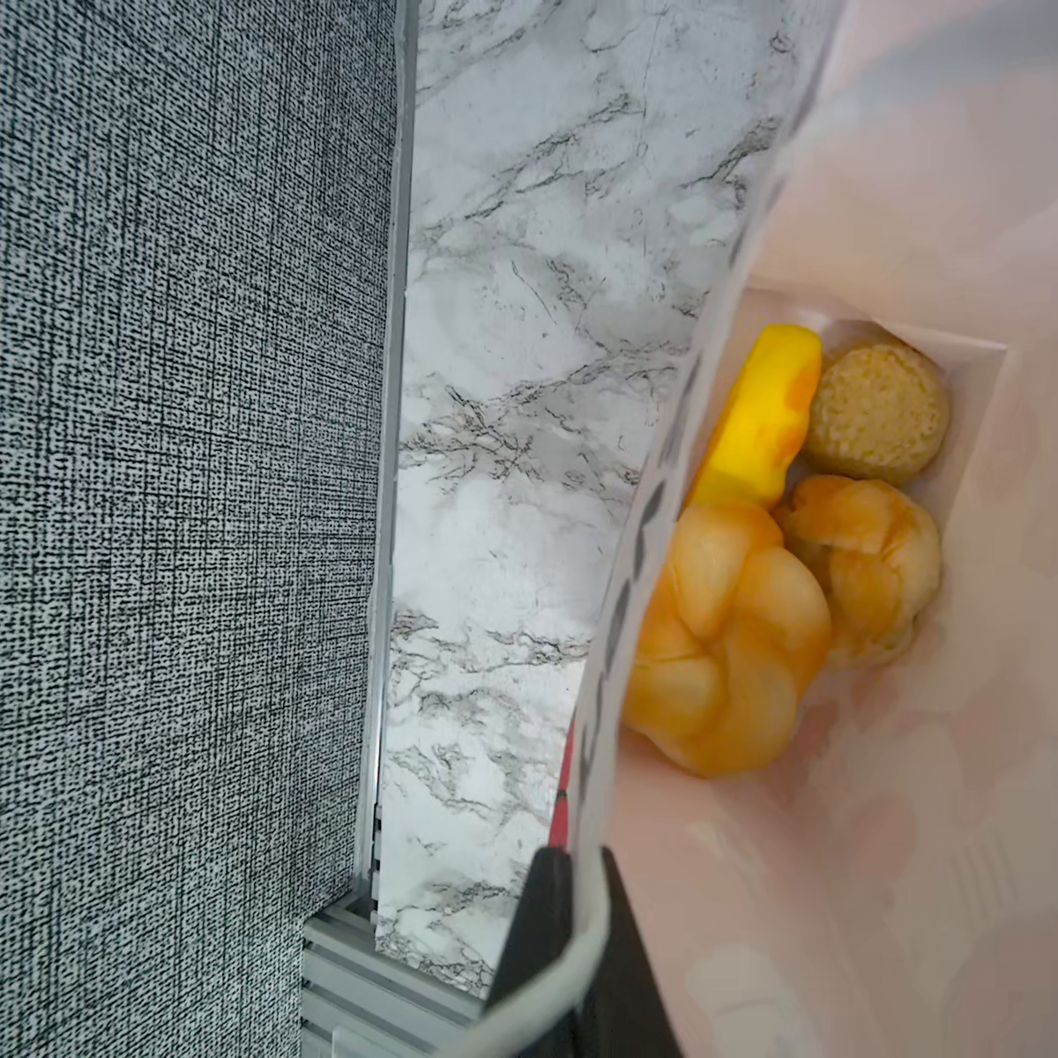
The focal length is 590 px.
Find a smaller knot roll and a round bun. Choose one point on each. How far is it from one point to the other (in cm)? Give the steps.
Smaller knot roll: pixel (862, 566), depth ~ 19.8 cm
Round bun: pixel (880, 412), depth ~ 21.4 cm
Gap in the image plane ~ 5.4 cm
Depth gap = 21.4 - 19.8 = 1.6 cm
Total distance = sqrt(gap in the image plane**2 + depth gap**2) = sqrt(5.4**2 + 1.6**2) = 5.6 cm
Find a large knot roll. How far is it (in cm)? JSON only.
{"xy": [721, 641], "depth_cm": 18.7}
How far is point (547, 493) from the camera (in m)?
0.361
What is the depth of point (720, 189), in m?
0.319
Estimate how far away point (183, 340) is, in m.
0.342
